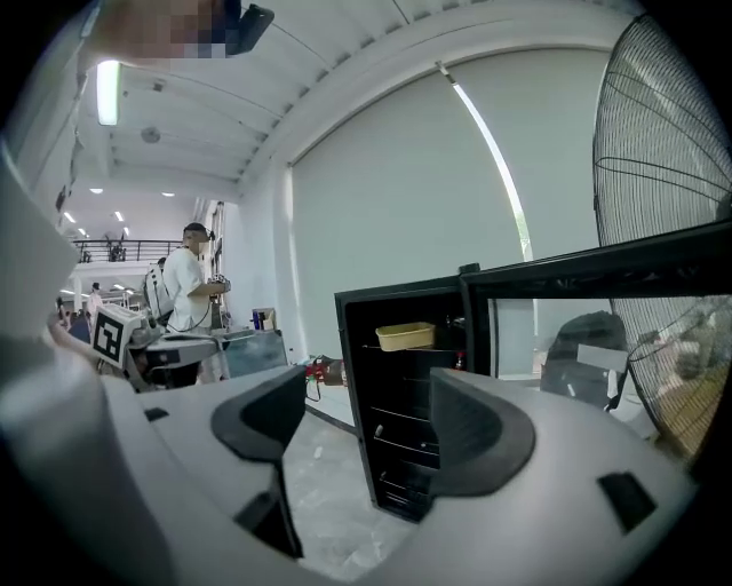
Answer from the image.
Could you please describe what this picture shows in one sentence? A wide-angle view past two gripper jaws shows an open black cabinet resembling a small fridge with a yellow container inside, a large fan on the right, and a person in a white shirt standing on the left.
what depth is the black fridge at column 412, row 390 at 629 millimeters.
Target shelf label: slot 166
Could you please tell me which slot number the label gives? The label gives slot 166.
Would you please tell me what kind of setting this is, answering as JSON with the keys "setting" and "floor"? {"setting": "large indoor workspace with white walls and covered windows", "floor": "light grey"}
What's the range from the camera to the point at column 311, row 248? 1439 millimeters.
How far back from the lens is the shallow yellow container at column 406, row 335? 434 millimeters.
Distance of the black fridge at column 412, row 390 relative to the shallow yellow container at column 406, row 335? 362 millimeters.
